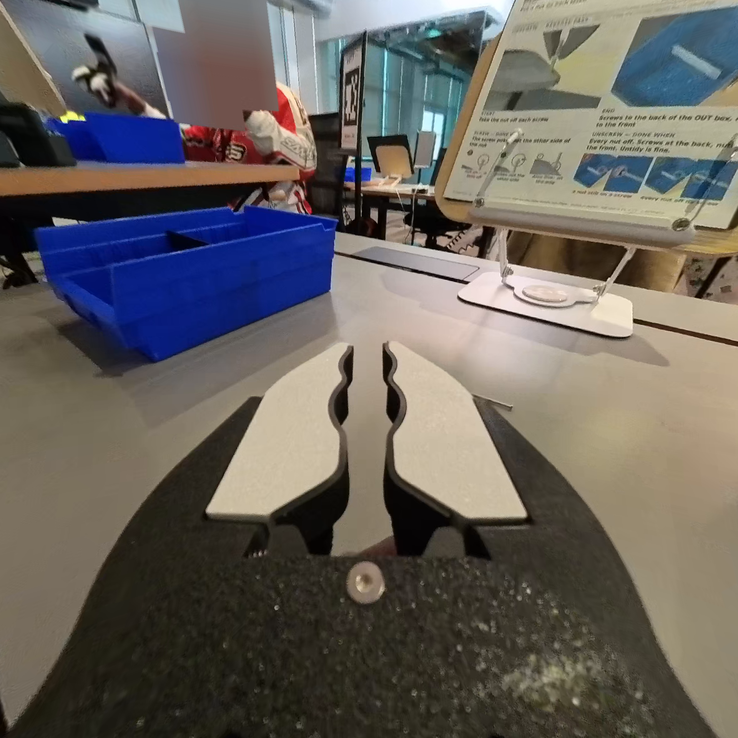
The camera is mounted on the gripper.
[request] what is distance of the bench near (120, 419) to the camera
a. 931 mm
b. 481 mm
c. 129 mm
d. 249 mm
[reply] d
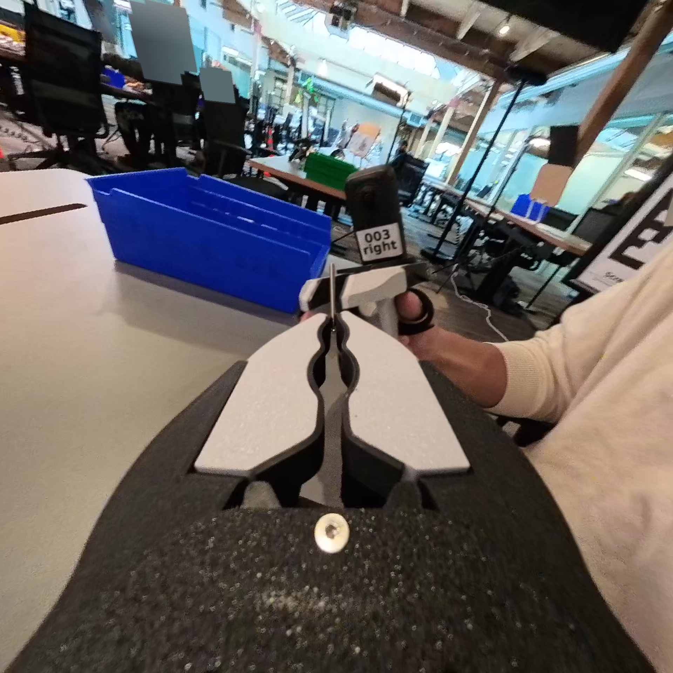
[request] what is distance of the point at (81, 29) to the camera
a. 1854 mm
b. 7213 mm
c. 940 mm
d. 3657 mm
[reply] a
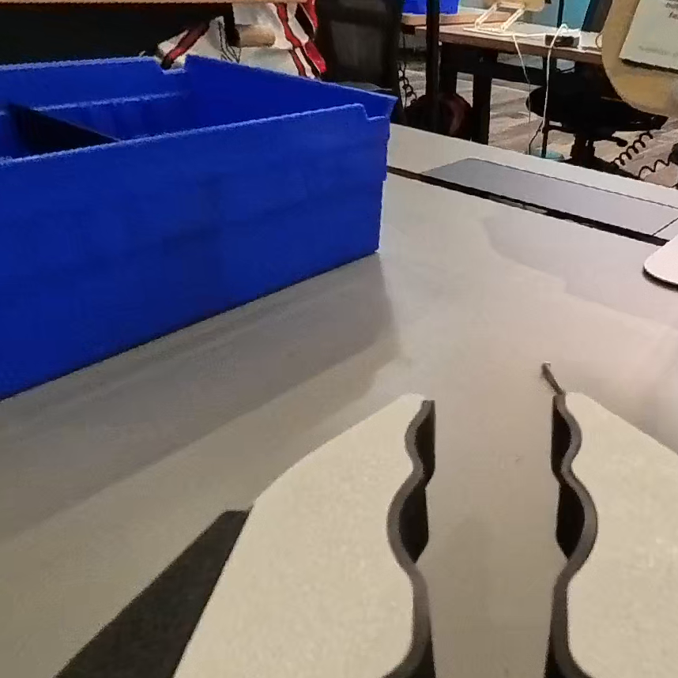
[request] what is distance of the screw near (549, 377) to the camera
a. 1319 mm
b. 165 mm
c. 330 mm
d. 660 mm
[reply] c
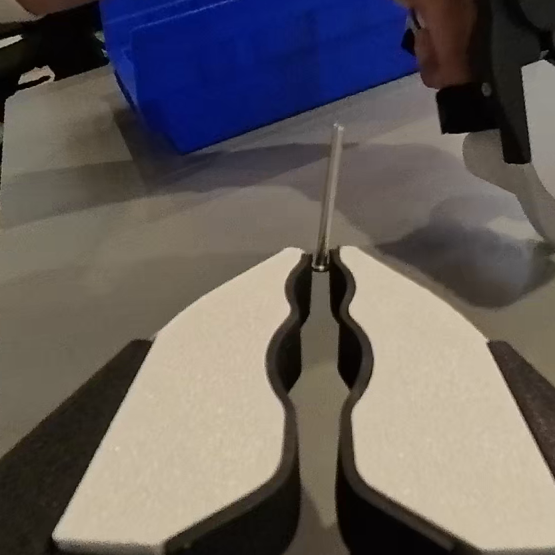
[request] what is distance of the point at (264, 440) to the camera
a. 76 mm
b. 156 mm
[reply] a
